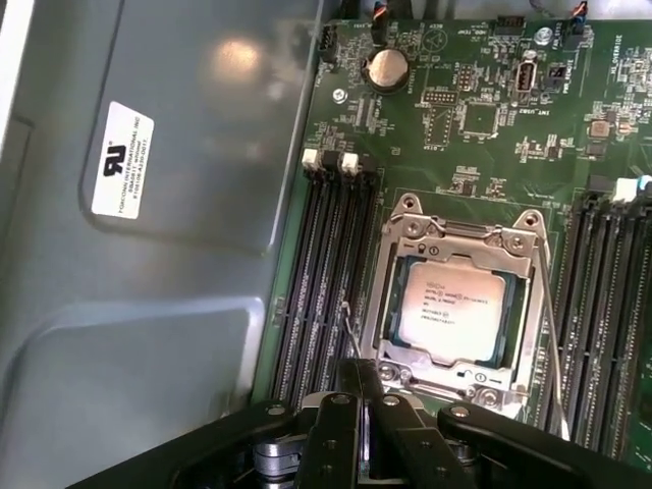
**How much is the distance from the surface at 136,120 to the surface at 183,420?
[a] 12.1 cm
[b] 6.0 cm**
[a]

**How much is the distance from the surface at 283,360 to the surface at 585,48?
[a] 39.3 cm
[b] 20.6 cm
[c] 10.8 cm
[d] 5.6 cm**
[b]

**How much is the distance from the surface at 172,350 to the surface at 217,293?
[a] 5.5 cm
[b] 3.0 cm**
[b]

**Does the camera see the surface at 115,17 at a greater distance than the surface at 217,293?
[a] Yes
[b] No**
[b]

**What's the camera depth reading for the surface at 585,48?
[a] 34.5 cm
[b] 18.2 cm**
[b]

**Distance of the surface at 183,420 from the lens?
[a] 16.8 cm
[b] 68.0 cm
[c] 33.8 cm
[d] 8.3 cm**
[a]

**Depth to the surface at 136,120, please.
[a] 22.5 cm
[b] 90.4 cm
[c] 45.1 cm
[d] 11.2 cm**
[d]

